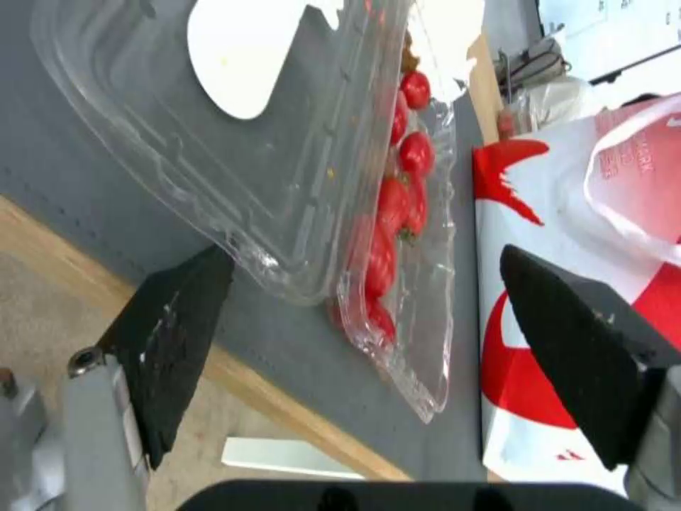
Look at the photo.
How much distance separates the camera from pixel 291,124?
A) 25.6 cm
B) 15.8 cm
B) 15.8 cm

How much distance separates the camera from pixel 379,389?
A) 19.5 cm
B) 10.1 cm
A) 19.5 cm

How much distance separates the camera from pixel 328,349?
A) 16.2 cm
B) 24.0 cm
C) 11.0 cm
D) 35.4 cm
A) 16.2 cm

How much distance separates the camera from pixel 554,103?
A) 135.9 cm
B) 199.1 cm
B) 199.1 cm

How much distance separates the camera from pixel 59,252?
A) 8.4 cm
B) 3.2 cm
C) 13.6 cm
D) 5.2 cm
A) 8.4 cm

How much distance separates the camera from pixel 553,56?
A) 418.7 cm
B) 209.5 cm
B) 209.5 cm

